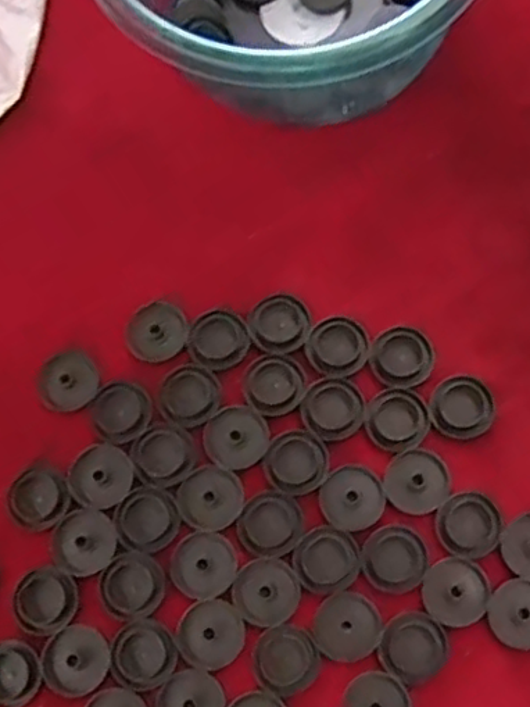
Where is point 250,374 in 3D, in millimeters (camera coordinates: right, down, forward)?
(-6, 12, 415)

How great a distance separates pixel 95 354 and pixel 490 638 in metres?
0.257

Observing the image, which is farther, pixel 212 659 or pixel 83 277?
pixel 83 277

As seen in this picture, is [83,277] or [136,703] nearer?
[136,703]

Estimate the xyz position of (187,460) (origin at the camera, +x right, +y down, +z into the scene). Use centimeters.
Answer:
(-3.9, 5.7, 40.7)

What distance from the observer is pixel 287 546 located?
38.4 centimetres

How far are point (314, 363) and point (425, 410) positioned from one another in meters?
0.063

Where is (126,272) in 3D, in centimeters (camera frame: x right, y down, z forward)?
(-7.6, -4.3, 46.4)

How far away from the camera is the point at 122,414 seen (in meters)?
0.419

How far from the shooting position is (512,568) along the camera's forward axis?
0.364 m

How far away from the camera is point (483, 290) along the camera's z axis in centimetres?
41.4

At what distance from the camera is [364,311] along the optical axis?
427 mm

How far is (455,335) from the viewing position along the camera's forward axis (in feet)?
1.340

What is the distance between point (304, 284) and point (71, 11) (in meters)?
0.202

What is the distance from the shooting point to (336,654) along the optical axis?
0.364m

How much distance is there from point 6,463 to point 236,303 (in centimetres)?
14.8

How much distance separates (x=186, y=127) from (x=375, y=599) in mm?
288

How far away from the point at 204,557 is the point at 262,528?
0.106 feet

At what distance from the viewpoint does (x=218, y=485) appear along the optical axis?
15.76 inches

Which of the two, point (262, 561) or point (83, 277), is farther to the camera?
point (83, 277)

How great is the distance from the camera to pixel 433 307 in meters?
0.416
